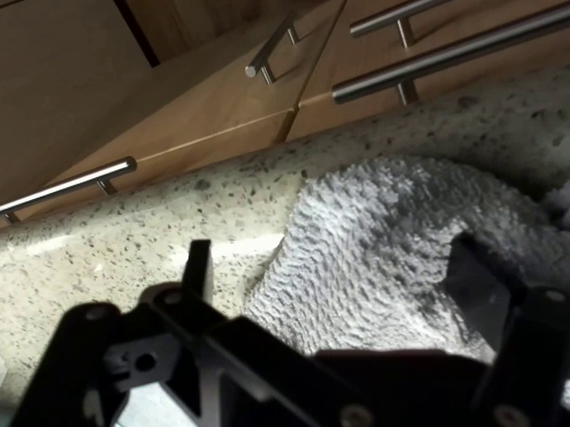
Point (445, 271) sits 163 mm from the camera.
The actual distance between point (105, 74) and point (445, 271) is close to 906 mm.
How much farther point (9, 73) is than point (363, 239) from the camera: 514 mm.
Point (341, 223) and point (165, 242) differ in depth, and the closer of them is point (341, 223).
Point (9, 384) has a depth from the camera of 412 mm.
